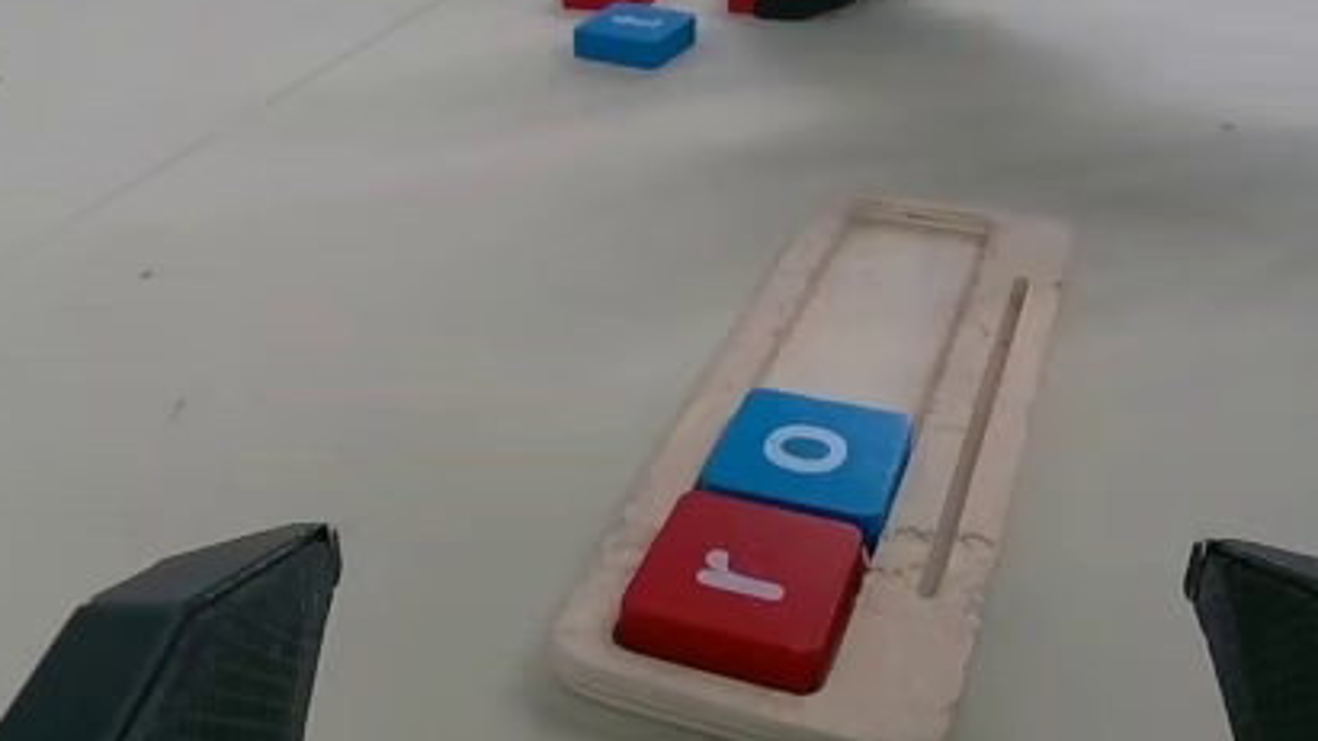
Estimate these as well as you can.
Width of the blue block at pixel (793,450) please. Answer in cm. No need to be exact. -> 3 cm, roughly.
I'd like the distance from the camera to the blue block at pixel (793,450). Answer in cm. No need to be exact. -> Its depth is about 22 cm.
